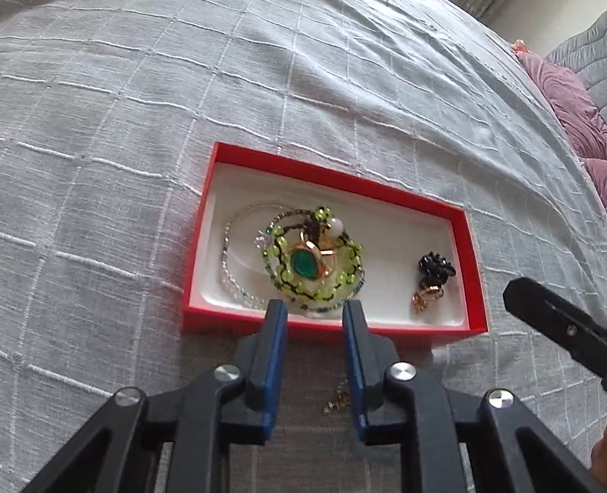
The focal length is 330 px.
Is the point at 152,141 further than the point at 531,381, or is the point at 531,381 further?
the point at 531,381

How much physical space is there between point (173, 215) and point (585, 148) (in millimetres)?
1283

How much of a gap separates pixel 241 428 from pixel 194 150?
200 mm

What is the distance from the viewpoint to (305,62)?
1.023ft

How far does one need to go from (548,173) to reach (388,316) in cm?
59.2

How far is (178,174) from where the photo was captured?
0.685 feet

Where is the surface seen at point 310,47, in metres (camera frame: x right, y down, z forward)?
(0.007, -0.242, 0.347)

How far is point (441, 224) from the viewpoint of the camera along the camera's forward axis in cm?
22.3

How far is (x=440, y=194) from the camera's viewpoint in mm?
314

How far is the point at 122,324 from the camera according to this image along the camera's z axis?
16.0 centimetres

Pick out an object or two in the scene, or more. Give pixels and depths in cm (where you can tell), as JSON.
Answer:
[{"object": "black ornament", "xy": [436, 267], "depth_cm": 19.3}, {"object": "green bead bracelet", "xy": [315, 261]}, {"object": "gold ring", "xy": [423, 298]}, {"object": "red box", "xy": [329, 177], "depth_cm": 19.2}]

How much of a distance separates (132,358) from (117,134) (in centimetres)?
15.6

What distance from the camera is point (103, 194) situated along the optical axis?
0.181 metres

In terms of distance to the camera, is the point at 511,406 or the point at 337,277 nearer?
the point at 511,406

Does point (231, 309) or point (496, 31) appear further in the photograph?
point (496, 31)

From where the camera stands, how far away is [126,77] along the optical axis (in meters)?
0.226

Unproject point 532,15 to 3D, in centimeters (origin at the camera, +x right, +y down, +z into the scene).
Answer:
(158.3, -158.4, 141.4)

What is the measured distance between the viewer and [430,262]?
19.7 centimetres
